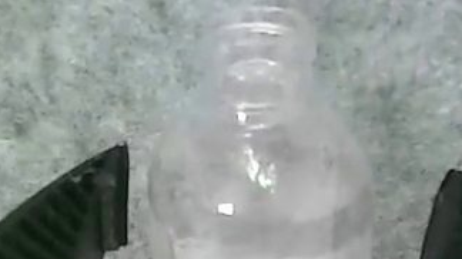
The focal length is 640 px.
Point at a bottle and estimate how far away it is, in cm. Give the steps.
Position in the image: (260, 180)
Endpoints: (150, 207), (370, 207)
Span in the image = 370 - 150 = 220 px
True span ≈ 5.3 cm
Depth = focal length × true span / span in the image = 640 × 5.3 / 220 = 15.4 cm
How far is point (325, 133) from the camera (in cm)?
14.6
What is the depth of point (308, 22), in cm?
13.5
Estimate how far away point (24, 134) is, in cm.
15.4
